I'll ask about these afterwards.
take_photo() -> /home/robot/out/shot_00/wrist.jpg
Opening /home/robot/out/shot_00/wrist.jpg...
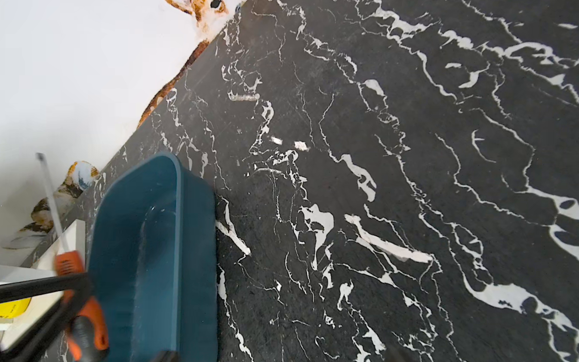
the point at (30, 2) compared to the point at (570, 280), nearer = point at (570, 280)
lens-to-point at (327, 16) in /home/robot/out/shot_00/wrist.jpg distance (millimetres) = 348
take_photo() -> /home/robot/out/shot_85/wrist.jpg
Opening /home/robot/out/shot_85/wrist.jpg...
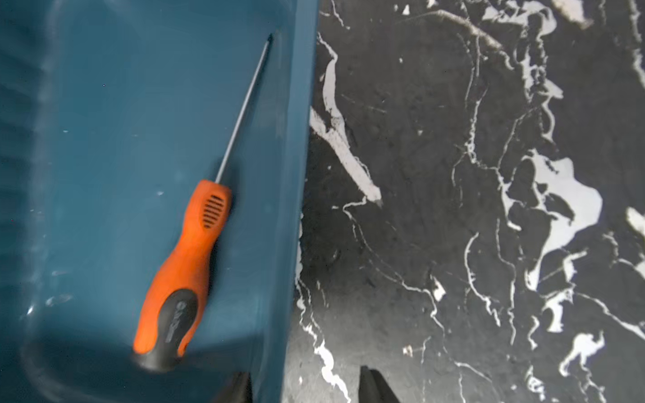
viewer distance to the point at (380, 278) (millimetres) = 149
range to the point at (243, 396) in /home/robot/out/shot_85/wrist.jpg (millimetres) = 76
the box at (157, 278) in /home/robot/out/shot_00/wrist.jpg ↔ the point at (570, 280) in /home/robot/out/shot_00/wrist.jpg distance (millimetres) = 387
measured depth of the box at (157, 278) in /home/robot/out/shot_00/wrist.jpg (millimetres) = 358
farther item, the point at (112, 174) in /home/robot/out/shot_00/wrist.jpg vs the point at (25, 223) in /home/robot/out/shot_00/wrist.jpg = point at (25, 223) in /home/robot/out/shot_00/wrist.jpg
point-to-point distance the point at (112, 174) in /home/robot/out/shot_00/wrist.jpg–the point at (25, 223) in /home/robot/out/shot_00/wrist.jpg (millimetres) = 278
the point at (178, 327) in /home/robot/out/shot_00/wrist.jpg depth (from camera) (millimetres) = 233
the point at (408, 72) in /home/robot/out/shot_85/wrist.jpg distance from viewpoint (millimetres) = 154
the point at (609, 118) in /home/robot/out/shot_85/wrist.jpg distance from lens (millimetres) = 147
